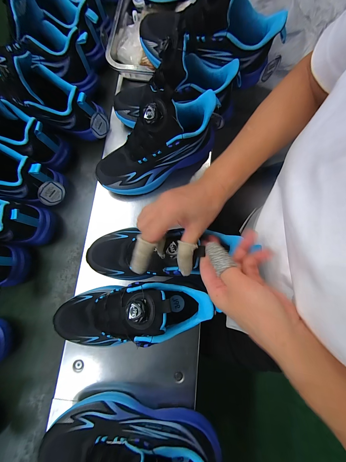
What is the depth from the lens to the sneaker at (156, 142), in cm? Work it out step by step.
Opposite edges: (96, 176), (216, 106)
Real span across the line of sight ~ 24.7 cm
Span in the image = sqrt((216 - 96)**2 + (176 - 106)**2) = 139 px
Focal length ~ 200 px
Depth = focal length * real span / span in the image = 200 * 24.7 / 139 = 35.5 cm
